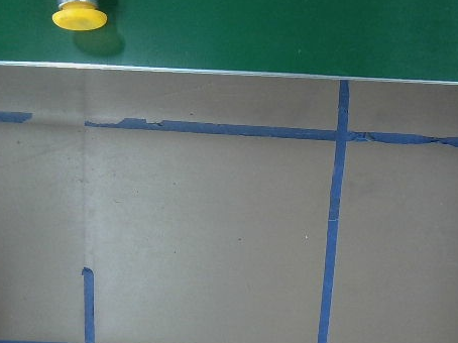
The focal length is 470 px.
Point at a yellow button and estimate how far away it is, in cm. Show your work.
Position in the image: (78, 15)
Opposite edges: (79, 1), (79, 30)
Size in pixels = 30 - 1 = 29 px
Actual size ~ 2.2 cm
Distance from the camera = focal length * actual size / size in pixels = 470 * 2.2 / 29 = 35.7 cm
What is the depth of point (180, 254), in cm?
47.8
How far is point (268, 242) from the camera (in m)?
0.476
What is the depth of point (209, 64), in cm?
37.4
